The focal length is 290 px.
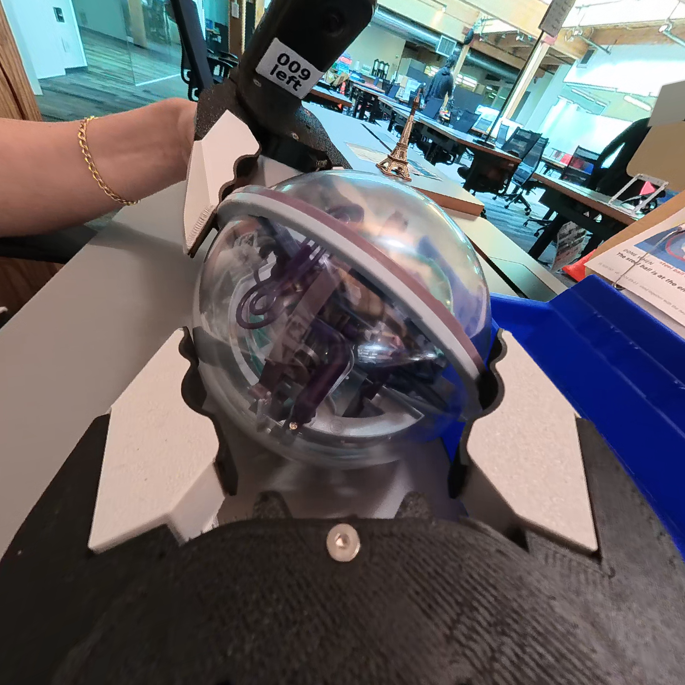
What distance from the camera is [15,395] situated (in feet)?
0.552

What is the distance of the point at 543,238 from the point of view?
2187 mm

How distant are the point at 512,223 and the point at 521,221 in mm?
376

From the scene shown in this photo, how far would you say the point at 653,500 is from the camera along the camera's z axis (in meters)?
0.241

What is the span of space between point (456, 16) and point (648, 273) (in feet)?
24.351

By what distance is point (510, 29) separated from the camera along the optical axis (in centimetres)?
494.3

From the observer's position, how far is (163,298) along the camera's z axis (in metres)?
0.255

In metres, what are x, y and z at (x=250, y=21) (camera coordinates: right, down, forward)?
(-1.337, -4.676, 4.183)

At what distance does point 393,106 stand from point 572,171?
2.506 metres

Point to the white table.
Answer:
(55, 315)

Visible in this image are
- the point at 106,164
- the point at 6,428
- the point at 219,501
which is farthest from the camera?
the point at 106,164

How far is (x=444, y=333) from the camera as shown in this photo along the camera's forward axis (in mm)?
93

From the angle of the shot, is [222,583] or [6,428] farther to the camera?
[6,428]

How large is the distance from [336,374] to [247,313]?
0.041 metres

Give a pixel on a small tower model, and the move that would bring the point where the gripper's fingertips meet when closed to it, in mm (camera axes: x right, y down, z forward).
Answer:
[402, 148], offset (156, -490, 596)

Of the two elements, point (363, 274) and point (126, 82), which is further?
point (126, 82)

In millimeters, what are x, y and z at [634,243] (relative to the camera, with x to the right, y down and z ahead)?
(320, -108, 315)

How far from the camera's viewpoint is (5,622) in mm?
44

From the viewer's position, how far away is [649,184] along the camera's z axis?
176.5 centimetres
